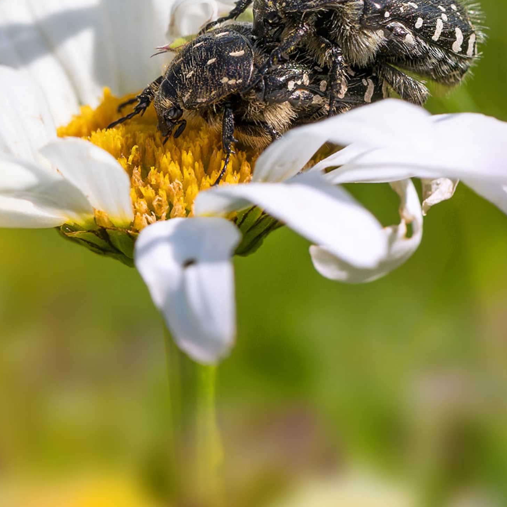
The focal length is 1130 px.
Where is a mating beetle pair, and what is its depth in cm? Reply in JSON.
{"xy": [317, 49], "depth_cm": 5.4}
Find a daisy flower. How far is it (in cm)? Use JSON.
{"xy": [127, 178], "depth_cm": 4.9}
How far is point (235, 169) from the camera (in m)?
0.06
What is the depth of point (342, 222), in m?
0.04
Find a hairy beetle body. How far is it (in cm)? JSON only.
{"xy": [364, 19], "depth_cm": 5.1}
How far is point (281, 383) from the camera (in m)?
0.06
